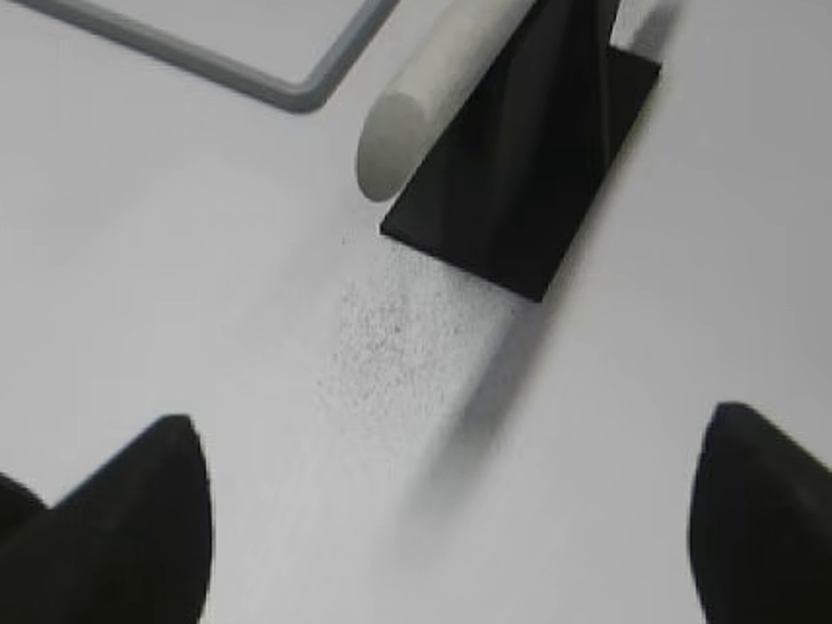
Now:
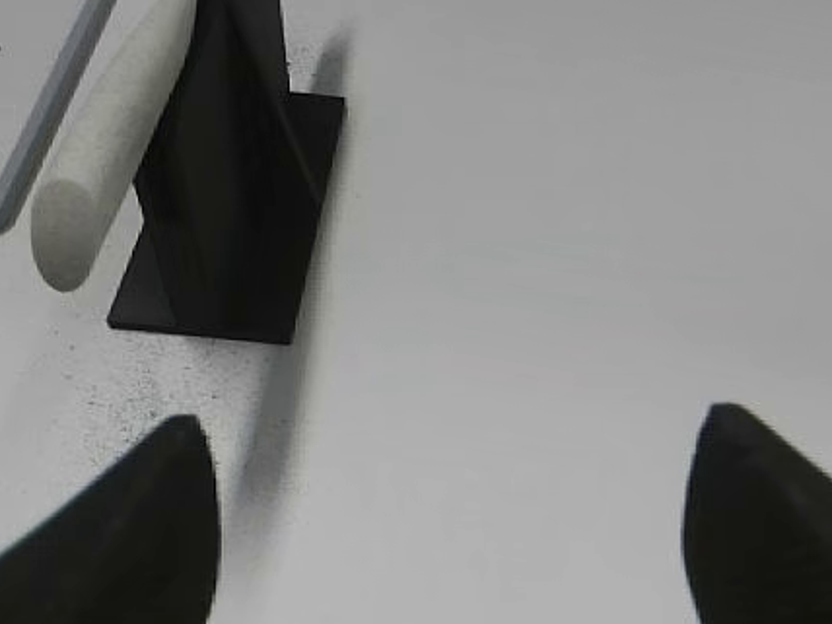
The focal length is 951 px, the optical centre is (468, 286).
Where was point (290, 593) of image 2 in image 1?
[475, 546]
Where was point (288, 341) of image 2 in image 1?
[539, 298]
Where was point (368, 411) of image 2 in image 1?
[598, 393]
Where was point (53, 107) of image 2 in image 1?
[384, 2]
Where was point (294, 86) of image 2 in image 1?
[615, 40]
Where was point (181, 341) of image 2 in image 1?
[440, 266]
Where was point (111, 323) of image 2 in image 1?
[383, 229]
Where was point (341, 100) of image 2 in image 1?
[656, 66]
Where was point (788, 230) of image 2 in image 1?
out of view
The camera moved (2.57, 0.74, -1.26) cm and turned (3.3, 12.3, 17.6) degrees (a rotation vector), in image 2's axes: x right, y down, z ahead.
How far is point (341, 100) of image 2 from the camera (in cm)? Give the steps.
Same point in image 1: (656, 66)
Lens distortion: small
With the camera's turn undone = (656, 66) rotated by (-3.3, -12.3, -17.6) degrees = (387, 110)
Disparity in x = 387 − 341 = 46 px
Pixels from centre = 387 − 468 = -81 px
Depth = (focal length × move right − pixels from centre × move ahead) ÷ disparity = (951 × 2.57 − (-81) × (-1.26)) ÷ 46 = (2444.07 − 102.06) ÷ 46 = 2342.01 ÷ 46 = 50.9 cm
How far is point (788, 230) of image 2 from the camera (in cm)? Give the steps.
Same point in image 1: out of view, so can't triangulate
Estimated depth ≈ 46.8 cm
